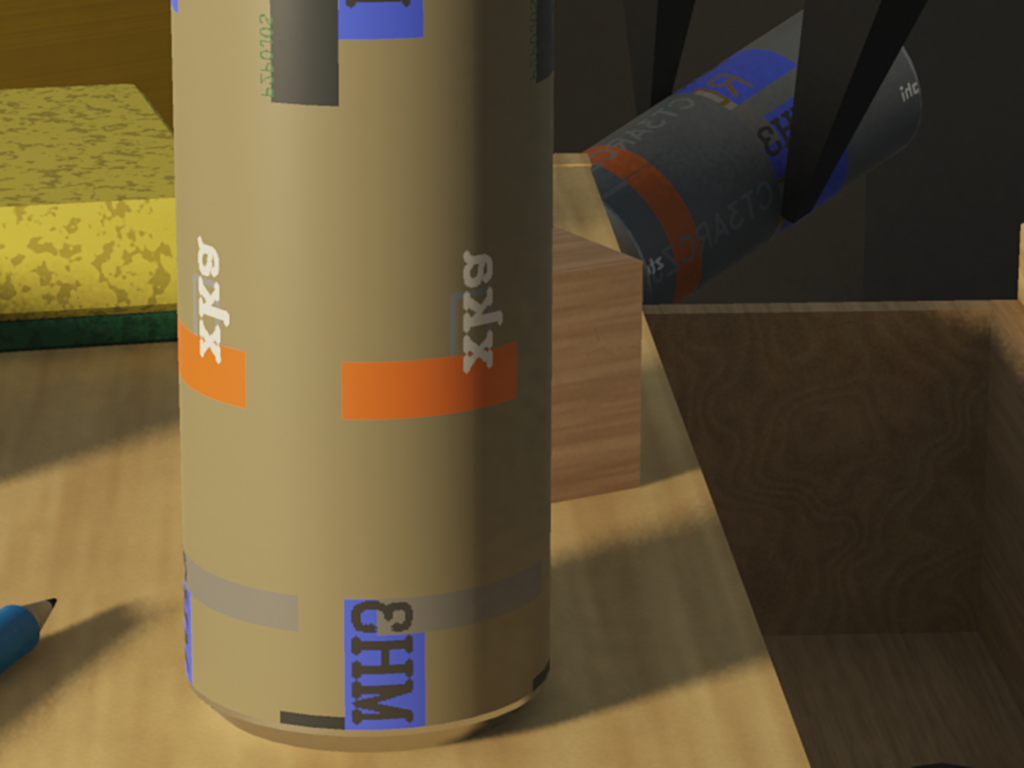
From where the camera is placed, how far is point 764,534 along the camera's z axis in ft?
2.985

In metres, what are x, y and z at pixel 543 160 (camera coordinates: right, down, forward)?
(0.004, -0.031, 0.538)

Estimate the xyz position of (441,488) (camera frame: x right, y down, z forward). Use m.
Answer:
(-0.010, 0.014, 0.535)

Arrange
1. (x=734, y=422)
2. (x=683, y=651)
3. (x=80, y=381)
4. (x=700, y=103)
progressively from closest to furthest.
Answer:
(x=683, y=651), (x=80, y=381), (x=734, y=422), (x=700, y=103)

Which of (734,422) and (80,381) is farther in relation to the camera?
(734,422)

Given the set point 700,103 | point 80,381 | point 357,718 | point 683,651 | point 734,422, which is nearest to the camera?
point 357,718

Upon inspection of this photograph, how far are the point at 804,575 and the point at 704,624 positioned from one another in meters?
0.316

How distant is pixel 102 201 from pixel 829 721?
22.1 centimetres

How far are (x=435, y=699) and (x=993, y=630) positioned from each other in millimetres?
378

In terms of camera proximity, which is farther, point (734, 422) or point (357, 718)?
point (734, 422)

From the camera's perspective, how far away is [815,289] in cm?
204.0

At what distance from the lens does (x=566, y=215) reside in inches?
33.55

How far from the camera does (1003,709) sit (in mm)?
871

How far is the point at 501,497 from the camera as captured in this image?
542 mm

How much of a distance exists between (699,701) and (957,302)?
350 mm

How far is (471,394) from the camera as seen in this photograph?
1.752 ft

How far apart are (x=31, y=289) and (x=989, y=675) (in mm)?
265

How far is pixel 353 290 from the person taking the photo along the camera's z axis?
525 millimetres

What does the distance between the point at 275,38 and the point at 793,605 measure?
421 mm

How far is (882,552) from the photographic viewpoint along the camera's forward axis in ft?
2.995

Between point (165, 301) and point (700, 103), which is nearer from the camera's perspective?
point (165, 301)

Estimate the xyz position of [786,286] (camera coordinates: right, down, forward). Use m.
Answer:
(0.145, -0.052, 2.059)

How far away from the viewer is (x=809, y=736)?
855mm
